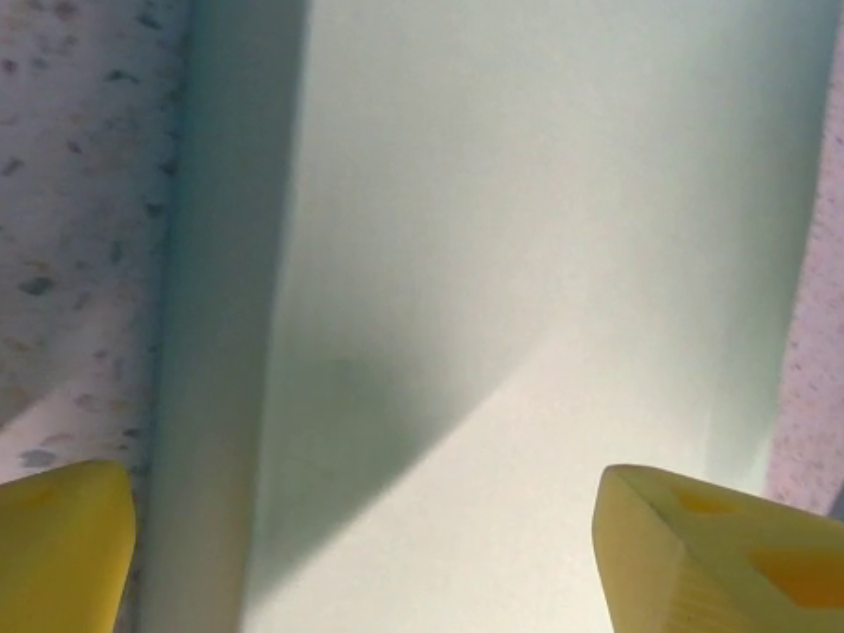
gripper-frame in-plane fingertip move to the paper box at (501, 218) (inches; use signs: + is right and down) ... 0.8, -1.0
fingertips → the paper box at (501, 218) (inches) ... 1.8
